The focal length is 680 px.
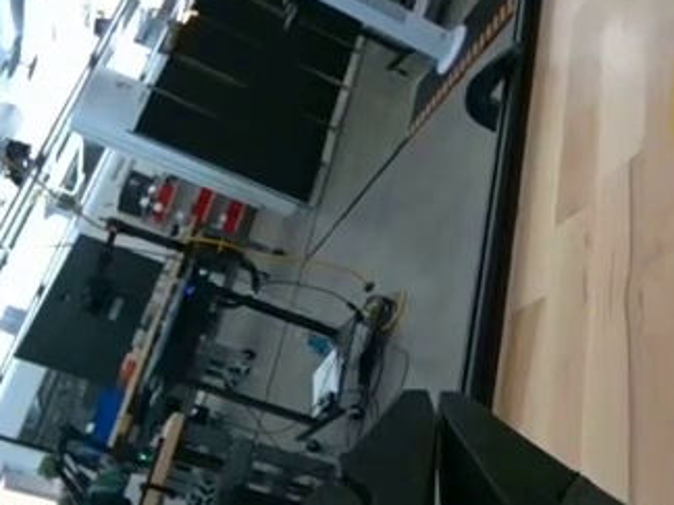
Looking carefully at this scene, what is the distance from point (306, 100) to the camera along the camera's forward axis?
513.4 cm

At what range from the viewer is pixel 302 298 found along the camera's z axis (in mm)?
4608

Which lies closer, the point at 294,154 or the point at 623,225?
the point at 623,225

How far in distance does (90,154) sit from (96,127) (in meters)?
0.245

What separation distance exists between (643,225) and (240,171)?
463.0 centimetres

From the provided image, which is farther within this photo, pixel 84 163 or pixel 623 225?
pixel 84 163

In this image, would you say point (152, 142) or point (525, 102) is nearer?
point (525, 102)

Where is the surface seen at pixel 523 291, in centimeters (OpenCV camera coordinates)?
(13.9, 3.0, 49.7)

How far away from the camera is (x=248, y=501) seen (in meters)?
2.465

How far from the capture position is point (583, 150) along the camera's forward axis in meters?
0.493

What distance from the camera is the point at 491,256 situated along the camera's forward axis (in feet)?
1.759

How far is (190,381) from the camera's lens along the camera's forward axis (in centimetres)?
328.9

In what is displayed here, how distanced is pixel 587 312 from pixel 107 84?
489.1cm

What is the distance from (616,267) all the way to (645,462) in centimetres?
12.7

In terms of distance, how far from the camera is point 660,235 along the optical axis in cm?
37.5

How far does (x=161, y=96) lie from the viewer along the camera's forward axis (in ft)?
16.082

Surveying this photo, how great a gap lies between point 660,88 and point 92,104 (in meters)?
4.822

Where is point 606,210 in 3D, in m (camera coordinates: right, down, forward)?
(0.176, -0.027, 0.434)

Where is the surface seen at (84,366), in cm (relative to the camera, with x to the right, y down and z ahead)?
(-119.7, 54.7, 322.4)

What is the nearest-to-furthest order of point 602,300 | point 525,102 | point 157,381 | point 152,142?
point 602,300 < point 525,102 < point 157,381 < point 152,142

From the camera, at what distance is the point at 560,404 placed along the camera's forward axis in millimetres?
401

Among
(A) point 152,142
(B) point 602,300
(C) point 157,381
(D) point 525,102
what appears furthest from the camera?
(A) point 152,142

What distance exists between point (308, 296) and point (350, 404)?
1101mm
